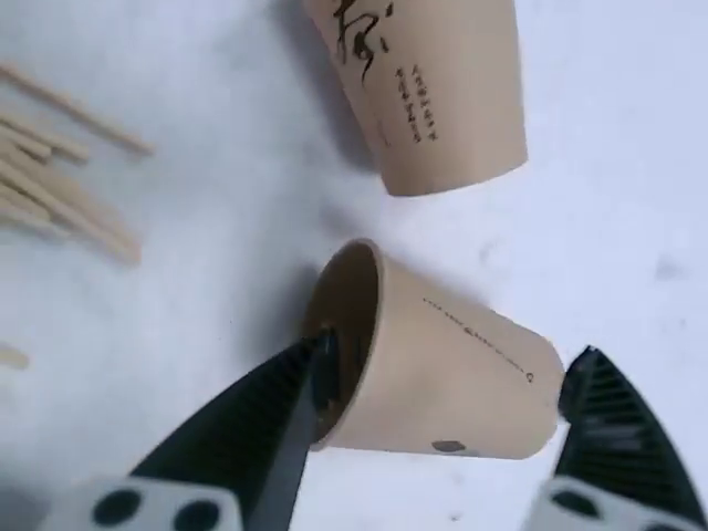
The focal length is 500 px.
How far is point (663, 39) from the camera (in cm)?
23.6
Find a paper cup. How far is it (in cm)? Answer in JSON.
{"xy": [428, 69], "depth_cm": 15.5}
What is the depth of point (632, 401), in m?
0.101
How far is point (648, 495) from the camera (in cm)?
7.8
